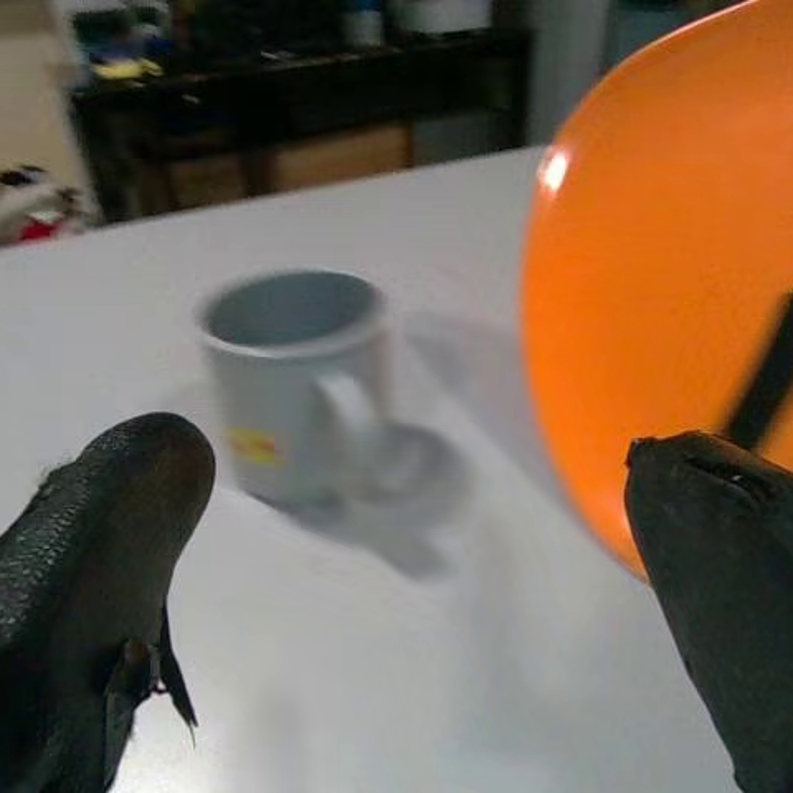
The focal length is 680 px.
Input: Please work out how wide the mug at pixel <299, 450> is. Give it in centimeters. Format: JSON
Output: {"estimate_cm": 7.1}
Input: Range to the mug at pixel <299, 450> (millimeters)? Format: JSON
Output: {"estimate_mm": 278}
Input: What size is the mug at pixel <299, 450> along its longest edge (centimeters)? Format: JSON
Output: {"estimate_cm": 10.9}
